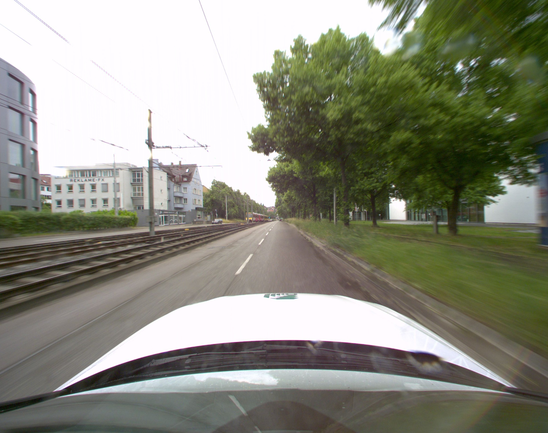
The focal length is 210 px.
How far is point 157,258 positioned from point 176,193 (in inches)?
2071

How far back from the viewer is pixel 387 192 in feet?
68.2

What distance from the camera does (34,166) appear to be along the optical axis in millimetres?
25740

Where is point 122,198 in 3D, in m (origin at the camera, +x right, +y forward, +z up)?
(-32.07, 42.32, 3.40)

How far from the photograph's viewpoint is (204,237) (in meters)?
16.6

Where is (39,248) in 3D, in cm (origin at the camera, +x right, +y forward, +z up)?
(-1326, 1139, -181)

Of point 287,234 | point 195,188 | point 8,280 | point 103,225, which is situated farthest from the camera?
point 195,188

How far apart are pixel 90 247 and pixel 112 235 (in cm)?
998

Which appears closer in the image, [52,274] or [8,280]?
[8,280]

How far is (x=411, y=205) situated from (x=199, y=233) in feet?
86.3

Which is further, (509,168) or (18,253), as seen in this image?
(509,168)

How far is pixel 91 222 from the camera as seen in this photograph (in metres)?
22.2

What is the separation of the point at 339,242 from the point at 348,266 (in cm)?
160

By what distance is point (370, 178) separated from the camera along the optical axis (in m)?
19.8

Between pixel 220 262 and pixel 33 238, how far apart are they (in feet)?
69.1

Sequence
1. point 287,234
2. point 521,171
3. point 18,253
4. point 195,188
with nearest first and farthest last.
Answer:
point 18,253 < point 521,171 < point 287,234 < point 195,188

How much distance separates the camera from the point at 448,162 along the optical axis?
1113 centimetres

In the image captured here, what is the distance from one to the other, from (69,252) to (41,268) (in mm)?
4788

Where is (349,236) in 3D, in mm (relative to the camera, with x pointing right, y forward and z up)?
(2613, 7486, -746)

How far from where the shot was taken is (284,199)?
4087cm

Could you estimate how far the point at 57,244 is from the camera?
12.4m

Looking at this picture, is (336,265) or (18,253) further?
(18,253)

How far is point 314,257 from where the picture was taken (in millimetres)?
7604
